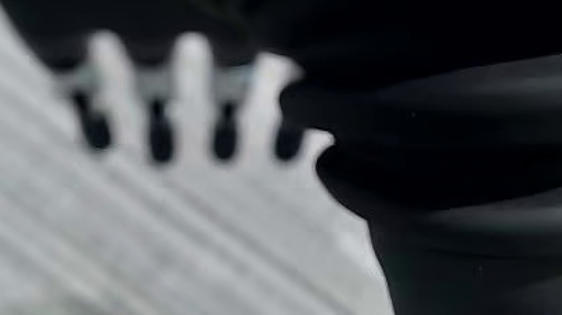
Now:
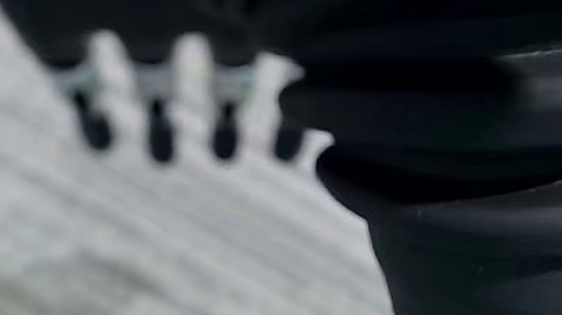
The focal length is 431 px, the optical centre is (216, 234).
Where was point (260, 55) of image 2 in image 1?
on the gripper
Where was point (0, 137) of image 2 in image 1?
[55, 261]
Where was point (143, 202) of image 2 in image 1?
out of view
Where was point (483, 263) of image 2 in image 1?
on the gripper
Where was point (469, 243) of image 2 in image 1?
on the gripper
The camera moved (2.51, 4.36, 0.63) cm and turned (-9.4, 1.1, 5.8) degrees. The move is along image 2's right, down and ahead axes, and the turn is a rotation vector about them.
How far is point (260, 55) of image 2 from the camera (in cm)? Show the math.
Same point in image 1: it moves with the camera, so can't triangulate
Depth ~ 13.0 cm
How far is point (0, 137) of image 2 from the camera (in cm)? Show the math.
Same point in image 1: (55, 261)
Lens distortion: small
With the camera's turn undone = (55, 261) rotated by (9.4, -1.1, -5.8) degrees = (45, 207)
Shift in y = 207 - 137 = 70 px
Pixels from centre = 207 - 234 = -27 px
Depth = (focal length * move down - pixels from centre * move ahead) / shift = (431 * 4.36 - (-27) * 0.63) / 70 = (1879.16 - (-17.01)) / 70 = 1896.17 / 70 = 27.1 cm
